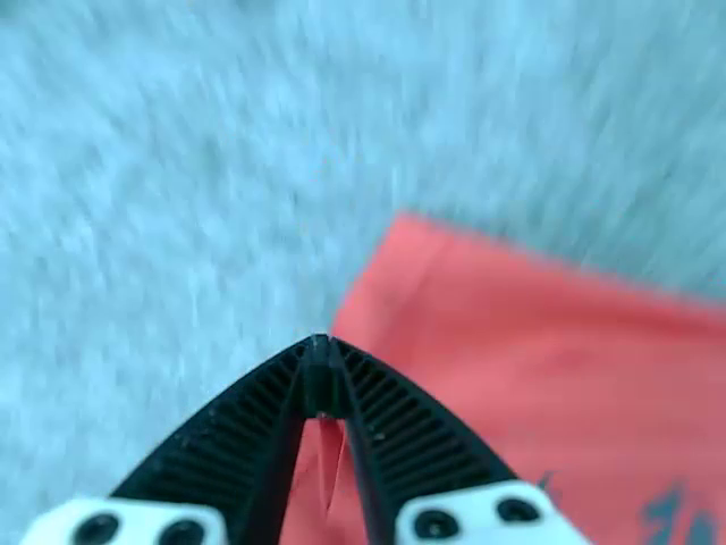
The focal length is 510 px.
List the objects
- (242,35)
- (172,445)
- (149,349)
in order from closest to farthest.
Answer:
(172,445) → (242,35) → (149,349)

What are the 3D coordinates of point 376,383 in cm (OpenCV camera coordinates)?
(0.6, 2.5, 11.2)

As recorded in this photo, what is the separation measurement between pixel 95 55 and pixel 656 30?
15.8 cm

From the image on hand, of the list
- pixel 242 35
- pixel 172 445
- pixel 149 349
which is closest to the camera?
pixel 172 445

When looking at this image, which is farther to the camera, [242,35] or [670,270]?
[670,270]

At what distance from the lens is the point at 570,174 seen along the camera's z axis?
0.530ft

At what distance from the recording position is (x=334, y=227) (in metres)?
0.161

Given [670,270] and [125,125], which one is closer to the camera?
[125,125]

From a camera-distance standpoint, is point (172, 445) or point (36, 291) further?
point (36, 291)

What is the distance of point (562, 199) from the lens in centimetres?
16.4

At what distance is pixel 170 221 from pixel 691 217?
0.166 m

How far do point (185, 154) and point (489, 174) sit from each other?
0.091 metres

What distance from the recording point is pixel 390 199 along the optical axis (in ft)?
0.524

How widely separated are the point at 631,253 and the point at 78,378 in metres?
0.187

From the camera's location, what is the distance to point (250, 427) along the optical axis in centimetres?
9.7

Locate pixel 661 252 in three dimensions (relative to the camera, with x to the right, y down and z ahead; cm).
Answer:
(10.4, -0.4, 17.3)

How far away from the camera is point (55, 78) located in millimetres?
141

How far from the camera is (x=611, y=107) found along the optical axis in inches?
6.12

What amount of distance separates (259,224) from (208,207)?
0.62 inches

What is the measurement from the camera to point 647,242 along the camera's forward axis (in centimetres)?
17.1

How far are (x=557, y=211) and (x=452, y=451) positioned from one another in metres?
0.102

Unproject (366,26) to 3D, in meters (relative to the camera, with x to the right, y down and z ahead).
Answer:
(0.005, -0.066, 0.143)

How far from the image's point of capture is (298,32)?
0.467 feet
